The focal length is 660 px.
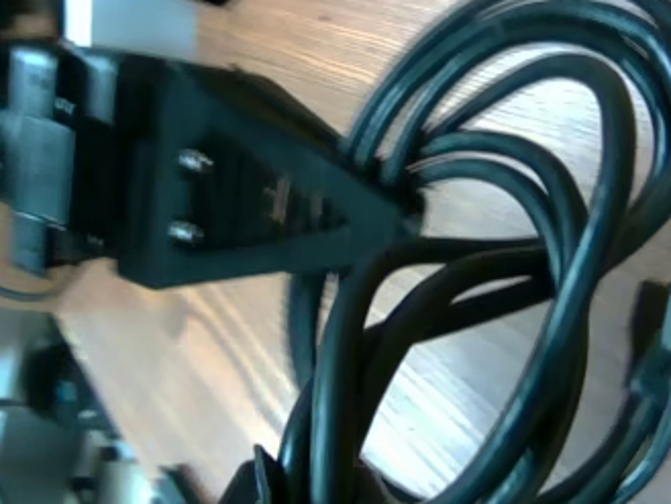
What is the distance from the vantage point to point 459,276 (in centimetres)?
12.0

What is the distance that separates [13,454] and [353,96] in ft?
8.65

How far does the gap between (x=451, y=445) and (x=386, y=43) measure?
24.9cm

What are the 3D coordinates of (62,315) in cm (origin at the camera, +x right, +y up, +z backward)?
(-36.3, -8.4, -86.3)

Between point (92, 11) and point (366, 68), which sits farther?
point (366, 68)

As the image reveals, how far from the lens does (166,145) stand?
7.11 inches

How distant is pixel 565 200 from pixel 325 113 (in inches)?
13.73

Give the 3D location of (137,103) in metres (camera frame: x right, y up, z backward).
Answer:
(-0.054, 0.040, -0.177)

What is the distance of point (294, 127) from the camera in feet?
0.61

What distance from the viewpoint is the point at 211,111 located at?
0.581 feet

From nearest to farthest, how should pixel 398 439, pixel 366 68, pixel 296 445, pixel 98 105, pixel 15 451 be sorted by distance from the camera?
pixel 296 445
pixel 98 105
pixel 398 439
pixel 366 68
pixel 15 451

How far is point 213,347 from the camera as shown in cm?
55.4

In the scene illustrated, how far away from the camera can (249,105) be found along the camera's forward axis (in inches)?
7.14

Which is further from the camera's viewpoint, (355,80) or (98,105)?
(355,80)

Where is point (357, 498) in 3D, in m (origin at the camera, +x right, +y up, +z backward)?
(0.003, -0.030, -0.081)

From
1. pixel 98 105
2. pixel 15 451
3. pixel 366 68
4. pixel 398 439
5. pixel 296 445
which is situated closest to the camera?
pixel 296 445

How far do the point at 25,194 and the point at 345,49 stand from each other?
1.044ft

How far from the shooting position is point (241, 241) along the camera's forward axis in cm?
18.8

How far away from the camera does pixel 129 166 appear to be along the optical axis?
0.18m

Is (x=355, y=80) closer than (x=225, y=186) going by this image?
No

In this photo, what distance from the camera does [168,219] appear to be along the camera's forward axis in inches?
7.29

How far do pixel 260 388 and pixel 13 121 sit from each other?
35.0 centimetres

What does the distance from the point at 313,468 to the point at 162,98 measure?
0.12 metres
